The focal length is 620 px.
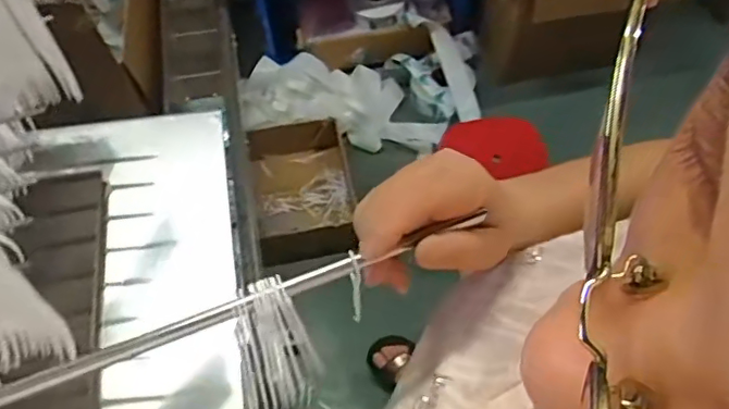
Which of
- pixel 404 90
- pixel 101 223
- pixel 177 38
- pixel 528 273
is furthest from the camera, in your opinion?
pixel 404 90

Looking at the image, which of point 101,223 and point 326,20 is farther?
point 326,20

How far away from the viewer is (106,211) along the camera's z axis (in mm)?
516

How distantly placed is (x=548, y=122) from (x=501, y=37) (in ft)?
1.05

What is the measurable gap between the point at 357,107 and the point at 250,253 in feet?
2.17

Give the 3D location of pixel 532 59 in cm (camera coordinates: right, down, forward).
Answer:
(50.5, -43.6, 186.7)

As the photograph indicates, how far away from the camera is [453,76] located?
1933 mm

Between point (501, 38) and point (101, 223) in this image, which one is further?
point (501, 38)

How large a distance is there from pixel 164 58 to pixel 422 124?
758mm

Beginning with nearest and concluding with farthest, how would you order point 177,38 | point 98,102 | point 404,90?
point 98,102 < point 177,38 < point 404,90

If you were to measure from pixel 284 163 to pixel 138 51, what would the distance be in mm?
487

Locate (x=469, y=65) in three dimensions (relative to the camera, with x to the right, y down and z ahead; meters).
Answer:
(0.327, -0.433, 1.939)

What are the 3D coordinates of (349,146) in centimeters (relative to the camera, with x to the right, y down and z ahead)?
(-4.3, -17.1, 182.8)

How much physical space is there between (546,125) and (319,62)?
0.75 m

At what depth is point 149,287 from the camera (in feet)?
1.62

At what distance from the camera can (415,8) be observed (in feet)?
6.16

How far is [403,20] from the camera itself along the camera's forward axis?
1860 mm

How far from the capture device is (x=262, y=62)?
6.091ft

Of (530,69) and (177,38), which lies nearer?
(177,38)

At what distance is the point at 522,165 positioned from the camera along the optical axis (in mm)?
1560

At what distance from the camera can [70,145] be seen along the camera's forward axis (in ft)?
1.82

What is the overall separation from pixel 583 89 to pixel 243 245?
123.1 cm

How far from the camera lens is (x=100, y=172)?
0.53 m
